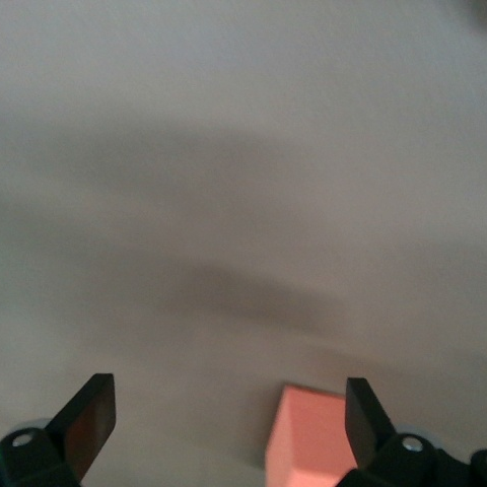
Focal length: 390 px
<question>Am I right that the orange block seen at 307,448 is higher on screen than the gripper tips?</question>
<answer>No.</answer>
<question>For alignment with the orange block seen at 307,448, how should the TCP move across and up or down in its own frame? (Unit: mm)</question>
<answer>It's 38 mm right and 47 mm down in the gripper's frame.</answer>
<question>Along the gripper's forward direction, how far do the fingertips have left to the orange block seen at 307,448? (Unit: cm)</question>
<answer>Around 3.7 cm forward.</answer>
